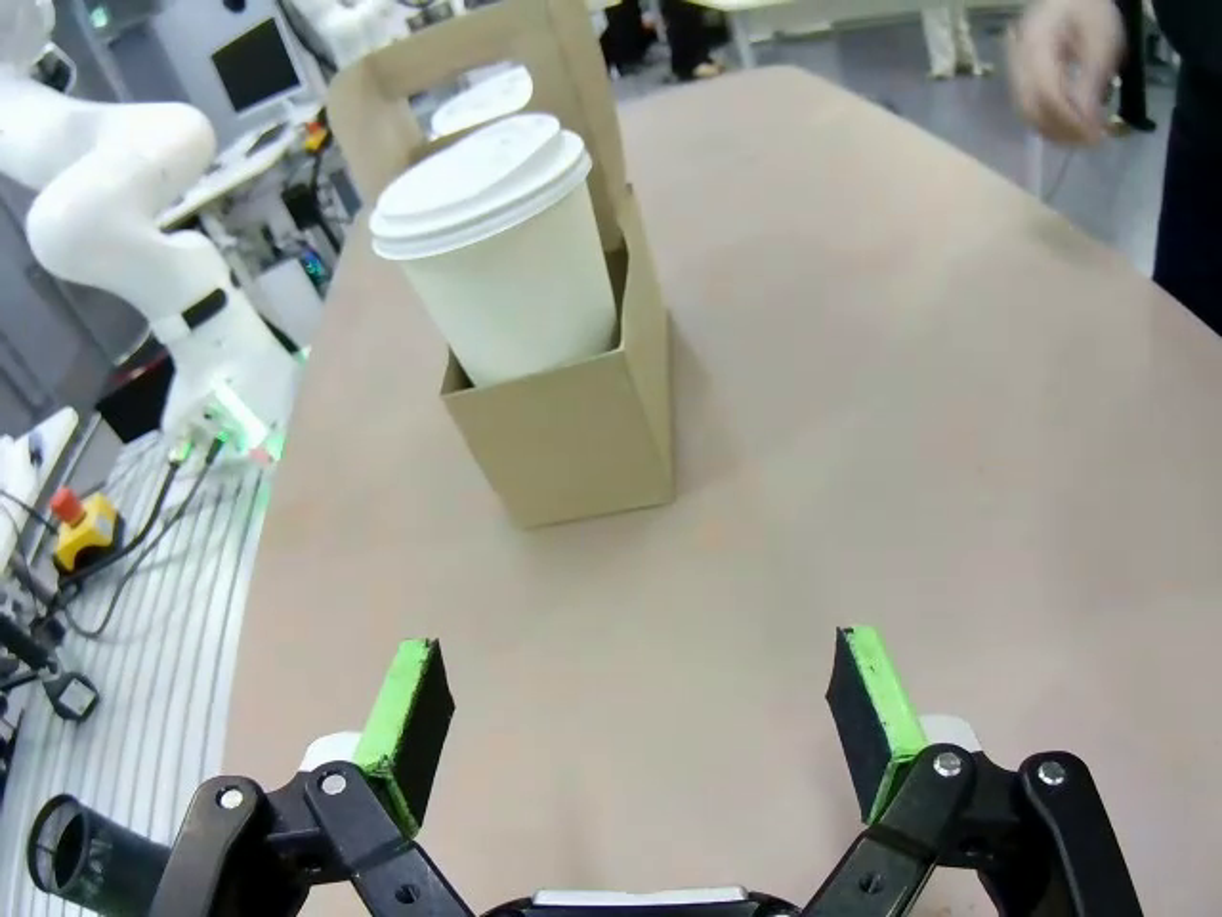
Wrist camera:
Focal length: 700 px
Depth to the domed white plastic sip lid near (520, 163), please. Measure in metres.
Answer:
0.229 m
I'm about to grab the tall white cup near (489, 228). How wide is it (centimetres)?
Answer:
7.6 cm
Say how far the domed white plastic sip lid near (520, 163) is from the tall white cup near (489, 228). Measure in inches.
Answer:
1.0 in
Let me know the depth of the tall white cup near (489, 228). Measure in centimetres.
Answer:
23.1 cm
